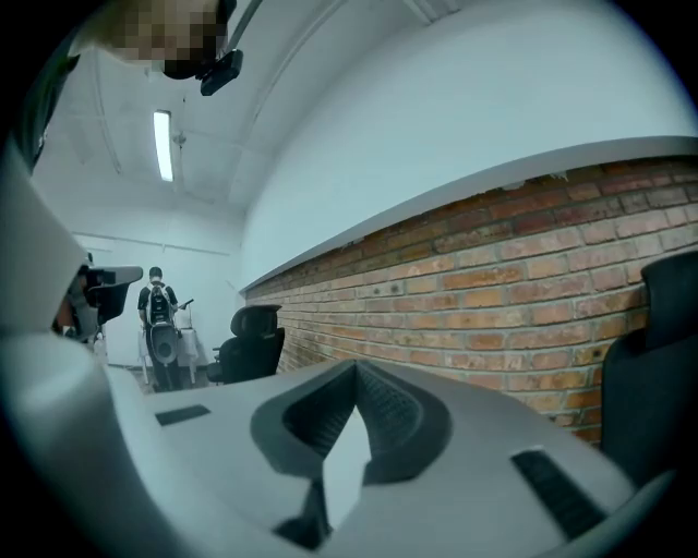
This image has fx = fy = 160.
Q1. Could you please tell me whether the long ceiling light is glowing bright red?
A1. The ceiling light is actually glowing white, not red.

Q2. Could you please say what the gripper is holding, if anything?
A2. The gripper doesn't appear to be holding anything.

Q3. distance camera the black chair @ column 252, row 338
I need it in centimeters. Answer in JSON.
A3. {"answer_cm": 72.4}

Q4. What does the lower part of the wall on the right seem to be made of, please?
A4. Reddish-brown bricks

